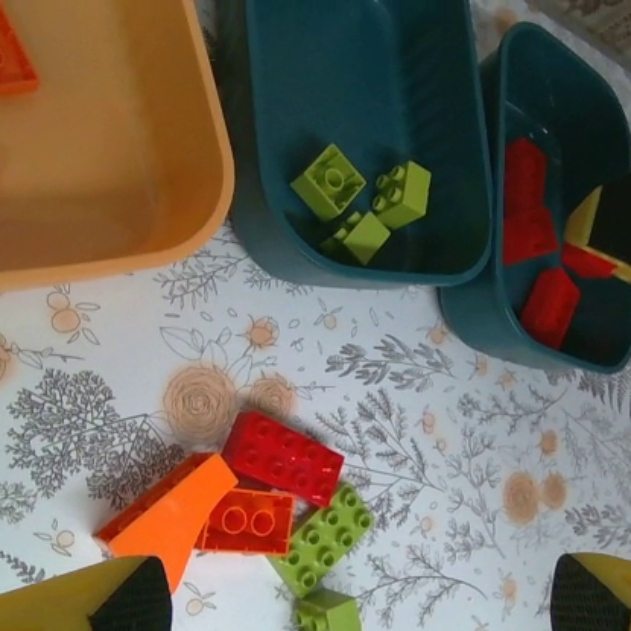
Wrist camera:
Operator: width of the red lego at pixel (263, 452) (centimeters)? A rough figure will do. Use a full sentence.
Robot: The span of the red lego at pixel (263, 452) from edge to edge is 3 centimeters.
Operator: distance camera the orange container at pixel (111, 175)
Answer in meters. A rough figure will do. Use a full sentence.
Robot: The estimated depth of the orange container at pixel (111, 175) from the camera is 0.30 meters.
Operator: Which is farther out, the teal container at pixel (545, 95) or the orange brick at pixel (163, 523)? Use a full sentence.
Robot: Of the teal container at pixel (545, 95) and the orange brick at pixel (163, 523), the more remote from the camera is the teal container.
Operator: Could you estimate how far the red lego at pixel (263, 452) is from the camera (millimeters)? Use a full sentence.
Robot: In this image, the depth of the red lego at pixel (263, 452) is roughly 311 millimeters.
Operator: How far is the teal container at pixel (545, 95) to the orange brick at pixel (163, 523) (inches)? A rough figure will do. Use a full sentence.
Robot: Measured in 3D, the distance from the teal container at pixel (545, 95) to the orange brick at pixel (163, 523) is 17 inches.
